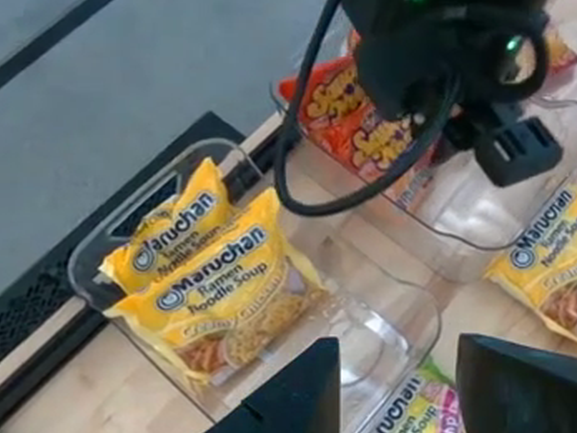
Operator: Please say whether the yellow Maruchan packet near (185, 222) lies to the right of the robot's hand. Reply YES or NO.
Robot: NO
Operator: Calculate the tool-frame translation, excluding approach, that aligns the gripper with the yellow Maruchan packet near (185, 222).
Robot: left by 14.1 cm and down by 5.7 cm
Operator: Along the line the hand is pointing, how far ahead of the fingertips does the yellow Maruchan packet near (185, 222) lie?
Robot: ~31.9 cm
